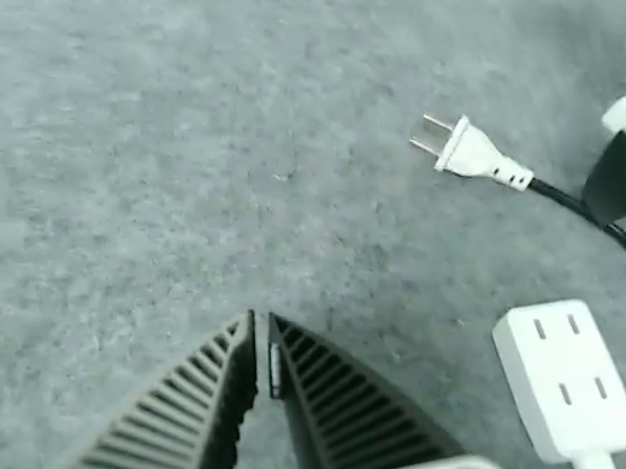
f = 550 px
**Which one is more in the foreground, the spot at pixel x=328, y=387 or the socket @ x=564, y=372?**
The spot at pixel x=328, y=387 is the nearer one.

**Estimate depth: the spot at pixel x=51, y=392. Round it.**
18 cm, roughly.

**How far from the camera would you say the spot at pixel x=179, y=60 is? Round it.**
Estimated at 23 cm.

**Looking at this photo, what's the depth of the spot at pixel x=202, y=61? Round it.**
I'd say 23 cm.

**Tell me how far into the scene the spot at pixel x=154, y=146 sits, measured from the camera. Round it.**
That's 21 cm.

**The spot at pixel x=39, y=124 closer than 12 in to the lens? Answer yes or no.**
yes

